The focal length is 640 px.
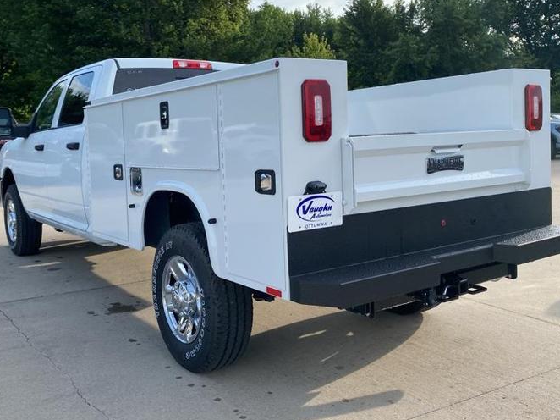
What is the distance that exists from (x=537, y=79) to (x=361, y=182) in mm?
1793

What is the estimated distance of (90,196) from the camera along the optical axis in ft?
18.2

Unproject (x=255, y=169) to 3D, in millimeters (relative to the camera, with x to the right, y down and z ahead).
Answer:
(-132, -213, 3362)

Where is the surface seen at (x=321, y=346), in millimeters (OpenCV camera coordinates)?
(301, 985, 4680)

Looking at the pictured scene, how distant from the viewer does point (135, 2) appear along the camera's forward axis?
2001cm

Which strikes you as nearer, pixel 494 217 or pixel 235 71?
pixel 235 71

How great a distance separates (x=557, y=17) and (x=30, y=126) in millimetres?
41423

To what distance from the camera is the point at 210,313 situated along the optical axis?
3.84m

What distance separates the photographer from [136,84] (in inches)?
226

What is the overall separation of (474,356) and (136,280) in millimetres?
3624

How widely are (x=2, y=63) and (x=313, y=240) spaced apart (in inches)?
1133

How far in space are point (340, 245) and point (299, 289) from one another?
38 cm

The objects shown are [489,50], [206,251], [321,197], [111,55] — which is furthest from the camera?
[489,50]

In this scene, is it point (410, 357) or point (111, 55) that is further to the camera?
point (111, 55)

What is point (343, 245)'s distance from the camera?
3.44 meters

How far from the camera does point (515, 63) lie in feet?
104

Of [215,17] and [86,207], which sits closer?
[86,207]

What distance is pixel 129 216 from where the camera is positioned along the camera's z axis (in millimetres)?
4832

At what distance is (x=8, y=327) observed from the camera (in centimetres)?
523

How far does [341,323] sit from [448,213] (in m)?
1.62

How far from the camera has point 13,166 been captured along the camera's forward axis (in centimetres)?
774

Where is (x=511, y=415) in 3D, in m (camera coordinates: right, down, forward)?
(1.25, 1.10, 3.53)

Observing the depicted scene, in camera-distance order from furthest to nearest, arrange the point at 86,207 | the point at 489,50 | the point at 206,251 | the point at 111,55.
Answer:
1. the point at 489,50
2. the point at 111,55
3. the point at 86,207
4. the point at 206,251
